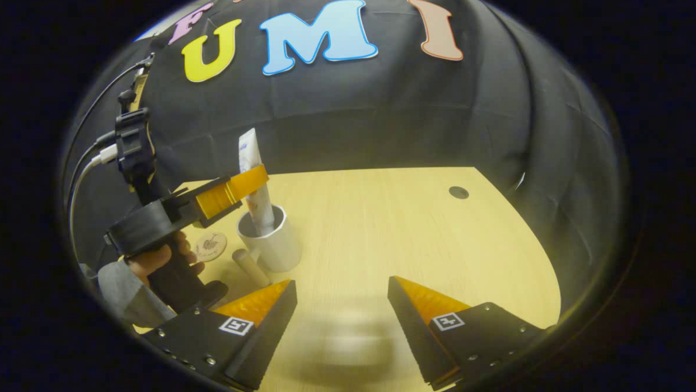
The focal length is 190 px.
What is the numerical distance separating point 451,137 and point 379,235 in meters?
0.430

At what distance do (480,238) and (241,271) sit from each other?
1.520 feet

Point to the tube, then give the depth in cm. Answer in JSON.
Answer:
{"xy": [250, 155], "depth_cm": 19.9}

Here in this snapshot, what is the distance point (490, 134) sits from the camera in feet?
1.551

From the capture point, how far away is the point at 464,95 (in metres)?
0.414

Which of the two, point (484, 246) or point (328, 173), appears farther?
point (328, 173)

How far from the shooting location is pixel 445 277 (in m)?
0.250

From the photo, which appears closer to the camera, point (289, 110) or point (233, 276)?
point (233, 276)

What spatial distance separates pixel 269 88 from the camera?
0.463 metres

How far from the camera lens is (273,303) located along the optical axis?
9.7 cm

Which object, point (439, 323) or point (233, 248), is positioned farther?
point (233, 248)

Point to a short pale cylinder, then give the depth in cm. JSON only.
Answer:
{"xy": [250, 266], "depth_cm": 19.9}

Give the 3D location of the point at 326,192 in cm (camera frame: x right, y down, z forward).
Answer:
(-5.4, -1.0, 48.6)

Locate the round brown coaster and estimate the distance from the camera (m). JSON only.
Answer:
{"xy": [209, 246], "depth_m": 0.317}

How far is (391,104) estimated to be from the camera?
0.468m

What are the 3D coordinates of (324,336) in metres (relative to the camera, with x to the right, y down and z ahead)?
(-0.029, 0.215, 0.185)

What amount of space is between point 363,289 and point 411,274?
80 mm

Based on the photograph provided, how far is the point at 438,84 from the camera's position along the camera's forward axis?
0.409m

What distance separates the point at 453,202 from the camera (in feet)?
1.333

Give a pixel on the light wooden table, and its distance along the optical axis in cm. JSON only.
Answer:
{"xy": [404, 225], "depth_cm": 36.4}

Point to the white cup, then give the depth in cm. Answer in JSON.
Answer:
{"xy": [278, 254], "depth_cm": 25.3}

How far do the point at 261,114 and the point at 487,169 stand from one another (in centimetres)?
82.5
